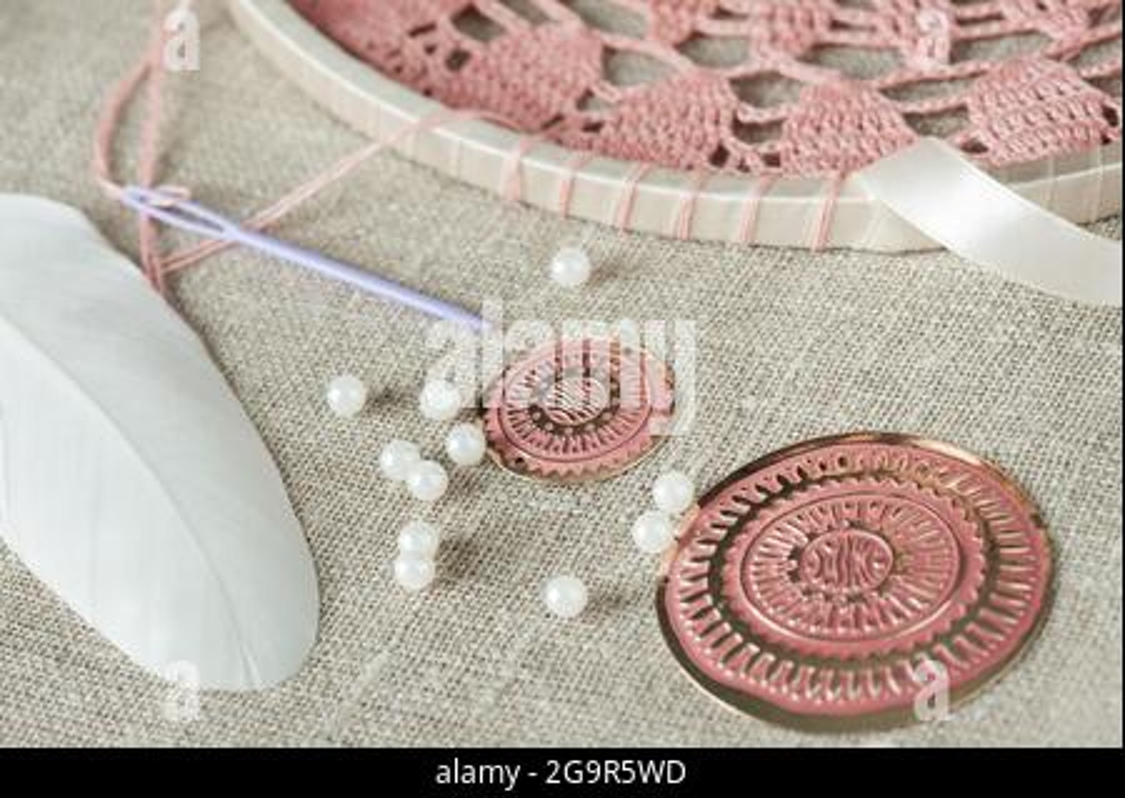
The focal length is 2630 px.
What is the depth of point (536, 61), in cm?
46.4
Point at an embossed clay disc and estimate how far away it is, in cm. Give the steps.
Position in the image: (853, 581)
Endpoints: (663, 616), (1048, 551)
Apparent span = √((1048 − 663)² + (616 − 551)²) = 390 px
Actual span ≈ 5.7 cm
Distance = focal length × actual span ÷ apparent span = 2630 × 5.7 ÷ 390 = 38.4 cm
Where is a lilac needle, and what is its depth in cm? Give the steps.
Position in the image: (286, 251)
Endpoints: (123, 191), (483, 323)
Apparent span = √((483 − 123)² + (323 − 191)²) = 383 px
Actual span ≈ 6.7 cm
Distance = focal length × actual span ÷ apparent span = 2630 × 6.7 ÷ 383 = 46.0 cm
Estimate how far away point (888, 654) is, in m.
0.377
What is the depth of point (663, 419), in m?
0.414
